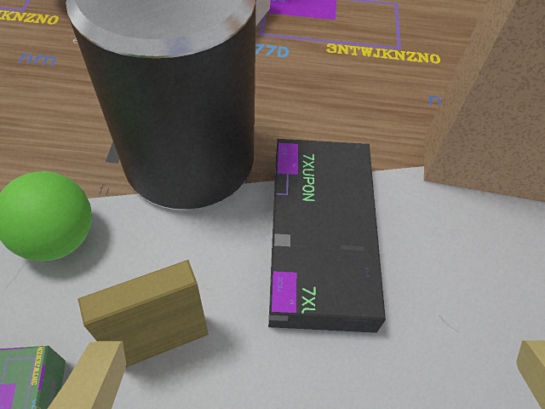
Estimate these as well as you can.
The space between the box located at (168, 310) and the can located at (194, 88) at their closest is 57 mm.
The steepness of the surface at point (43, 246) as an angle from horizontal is 75°.
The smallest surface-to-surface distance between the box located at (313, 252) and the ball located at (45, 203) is 89 mm.
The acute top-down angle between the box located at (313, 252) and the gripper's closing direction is 88°.
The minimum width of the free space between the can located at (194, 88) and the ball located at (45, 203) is 24 mm.
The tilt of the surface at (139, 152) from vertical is 0°.
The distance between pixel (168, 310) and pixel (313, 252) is 76 mm.
